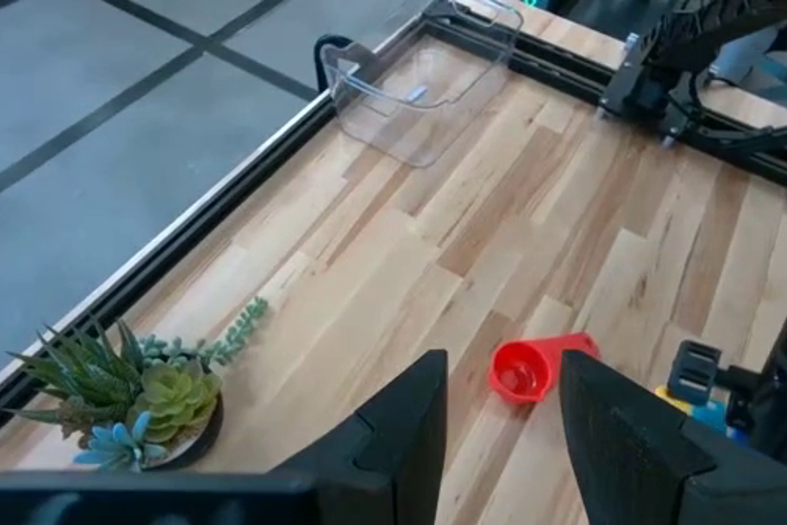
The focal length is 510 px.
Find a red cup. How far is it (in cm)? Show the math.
Location: (525, 369)
Opposite edges: (540, 339), (546, 393)
Apparent size = sqrt((546 - 540)^2 + (393 - 339)^2) = 54 px
Actual size ≈ 5.5 cm
Distance from the camera = focal length * actual size / apparent size = 510 * 5.5 / 54 = 51.9 cm
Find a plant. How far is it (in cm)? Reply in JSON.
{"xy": [118, 452], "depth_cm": 35.9}
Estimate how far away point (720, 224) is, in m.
0.666
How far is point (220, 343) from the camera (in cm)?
49.6
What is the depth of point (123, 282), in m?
0.513
